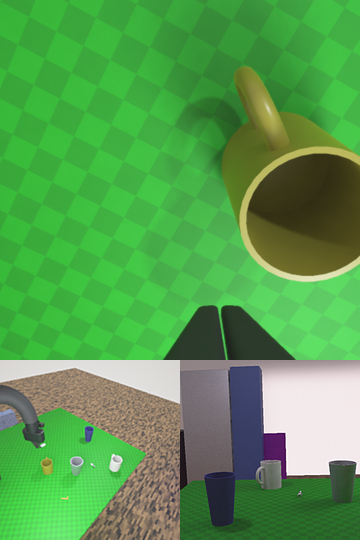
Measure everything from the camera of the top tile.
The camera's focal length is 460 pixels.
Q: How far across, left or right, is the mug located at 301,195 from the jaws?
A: 6.7 cm to the right.
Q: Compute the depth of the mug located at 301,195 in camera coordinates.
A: 28.0 cm.
